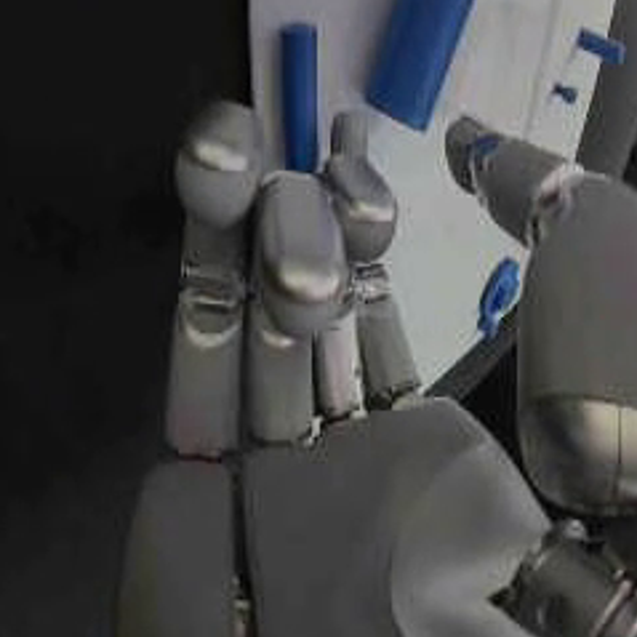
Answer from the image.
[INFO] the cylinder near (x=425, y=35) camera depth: 12 centimetres
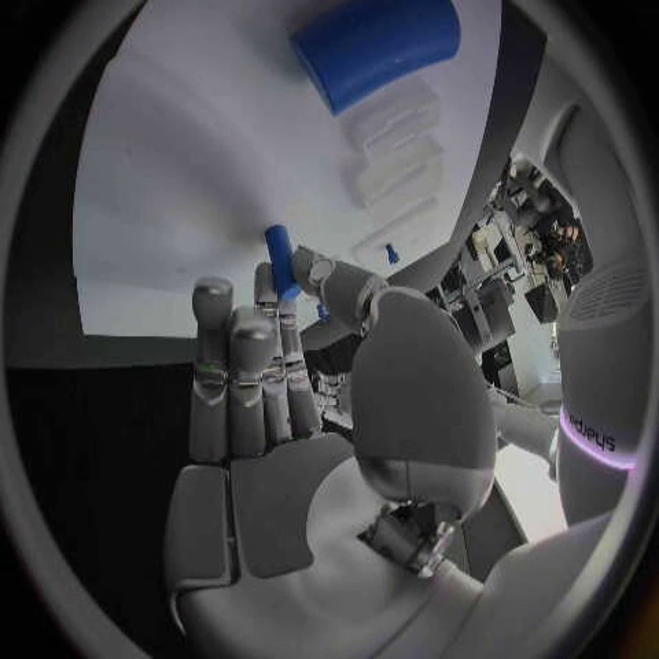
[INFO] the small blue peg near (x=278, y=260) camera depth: 12 centimetres
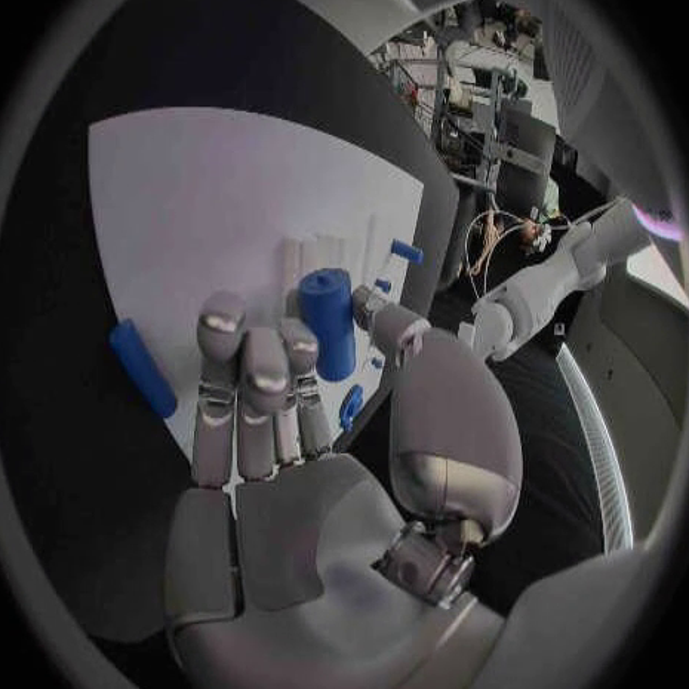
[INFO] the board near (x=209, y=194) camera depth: 8 centimetres
